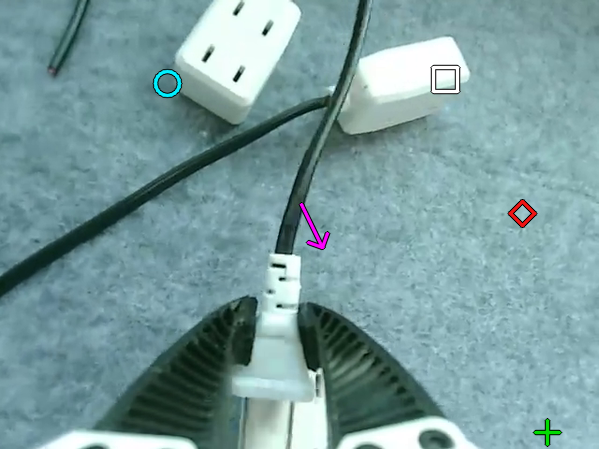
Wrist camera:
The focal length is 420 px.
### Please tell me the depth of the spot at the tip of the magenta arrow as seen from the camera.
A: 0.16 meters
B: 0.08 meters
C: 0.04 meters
A

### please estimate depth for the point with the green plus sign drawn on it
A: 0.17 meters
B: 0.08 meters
A

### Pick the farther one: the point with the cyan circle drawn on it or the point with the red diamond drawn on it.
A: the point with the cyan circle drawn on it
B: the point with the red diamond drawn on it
B

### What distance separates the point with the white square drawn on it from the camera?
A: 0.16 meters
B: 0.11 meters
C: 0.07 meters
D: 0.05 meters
A

